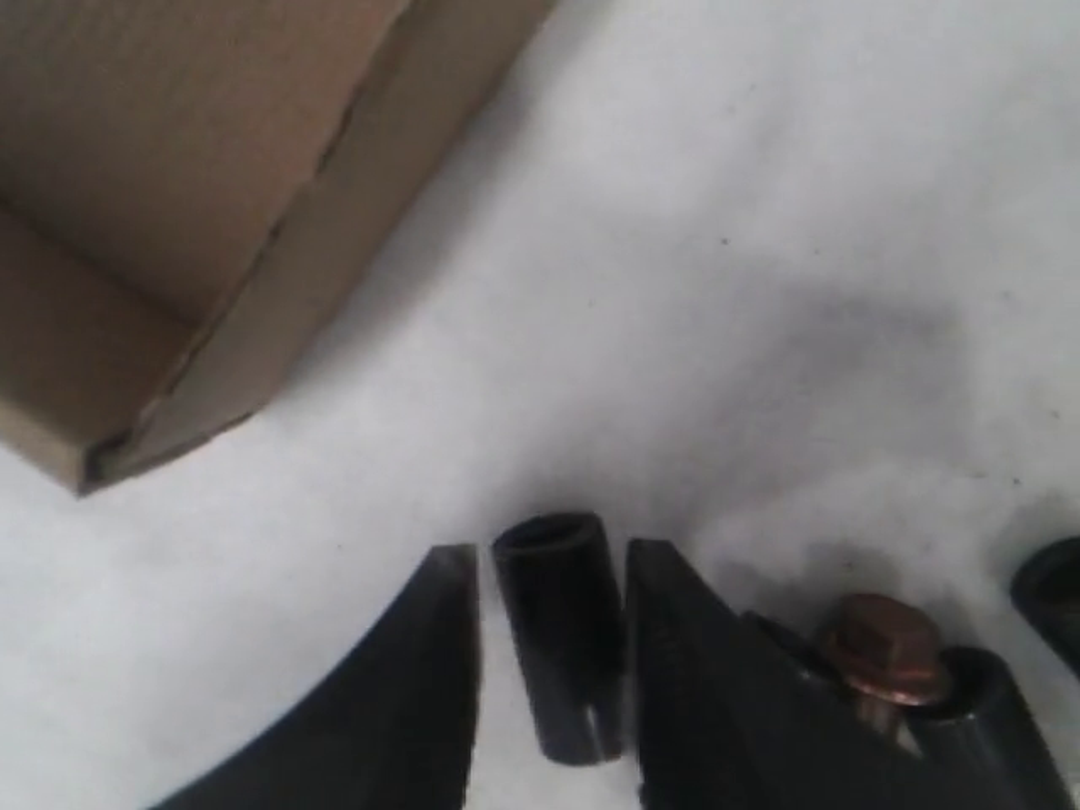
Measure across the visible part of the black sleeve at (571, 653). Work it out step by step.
True size ≈ 3.6 cm
Opposite edges: (543, 517), (595, 763)
Size in pixels = √((595 − 543)² + (763 − 517)²) = 251 px
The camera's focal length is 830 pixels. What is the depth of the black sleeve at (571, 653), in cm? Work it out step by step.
Depth = focal length × true size ÷ size in pixels = 830 × 3.6 ÷ 251 = 11.9 cm
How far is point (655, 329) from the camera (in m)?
0.145
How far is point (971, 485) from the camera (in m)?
0.149
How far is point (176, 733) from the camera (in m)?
0.145
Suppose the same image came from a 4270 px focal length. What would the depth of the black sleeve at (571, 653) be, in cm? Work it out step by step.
Depth = focal length × true size ÷ size in pixels = 4270 × 3.6 ÷ 251 = 61.2 cm
